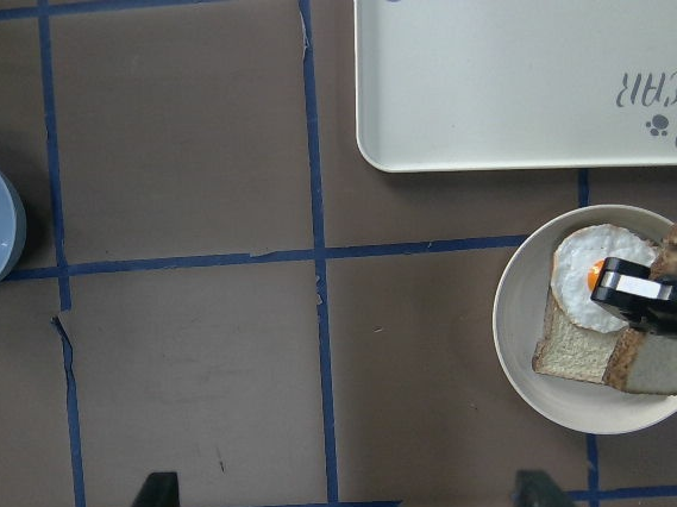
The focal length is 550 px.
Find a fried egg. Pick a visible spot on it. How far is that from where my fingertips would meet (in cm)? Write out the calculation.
Where the fingertips would meet: pixel (342, 485), depth ≈ 16.0 cm
Fried egg: pixel (580, 255), depth ≈ 47.2 cm
Ahead = object depth - fingertip depth = 47.2 - 16.0 = 31.2 cm
Right of the fingertips ≈ 22.7 cm
Down from the fingertips ≈ -8.5 cm
Distance = √(ahead² + right² + down²) = √(31.2² + 22.7² + (-8.5)²) = 39.5 cm
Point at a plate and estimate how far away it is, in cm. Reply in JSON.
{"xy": [585, 407], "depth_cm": 49.3}
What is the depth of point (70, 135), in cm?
51.2
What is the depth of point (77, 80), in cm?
51.0
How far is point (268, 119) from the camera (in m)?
0.505
